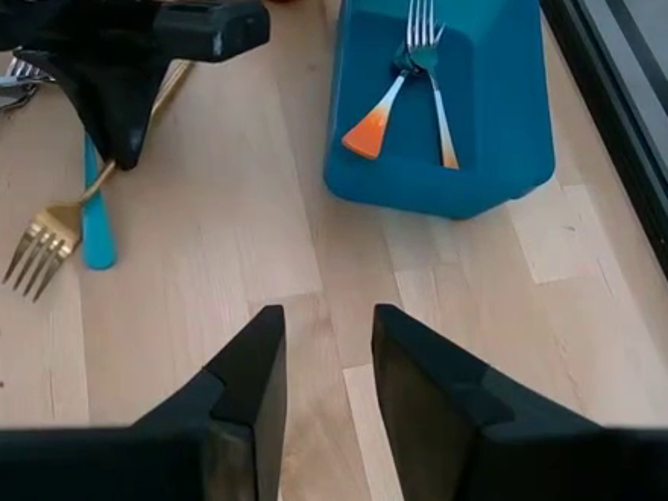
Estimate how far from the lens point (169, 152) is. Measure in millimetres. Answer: 309 mm.
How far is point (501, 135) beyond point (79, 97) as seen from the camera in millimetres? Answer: 83 mm.
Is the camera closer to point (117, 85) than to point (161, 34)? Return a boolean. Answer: False
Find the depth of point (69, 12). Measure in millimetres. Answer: 230 mm.
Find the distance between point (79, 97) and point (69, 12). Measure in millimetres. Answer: 44 mm.
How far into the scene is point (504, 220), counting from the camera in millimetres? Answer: 351 mm.
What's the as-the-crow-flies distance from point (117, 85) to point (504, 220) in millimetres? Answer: 259 mm.
